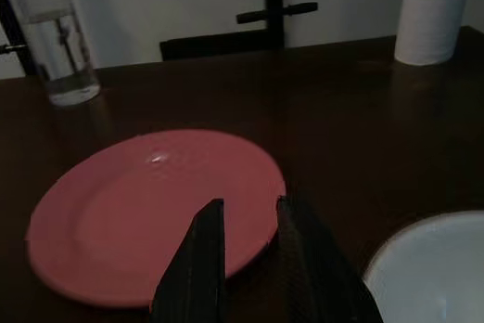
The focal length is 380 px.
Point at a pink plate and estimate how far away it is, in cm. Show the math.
Pixel: (108, 228)
Endpoints: (31, 261), (279, 171)
Apparent size = sqrt((279 - 31)^2 + (261 - 171)^2) = 264 px
True size: about 19.5 cm
Distance = focal length * true size / apparent size = 380 * 19.5 / 264 = 28.1 cm
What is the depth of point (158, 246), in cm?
27.4
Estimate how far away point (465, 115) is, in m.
0.371
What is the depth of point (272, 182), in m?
0.298
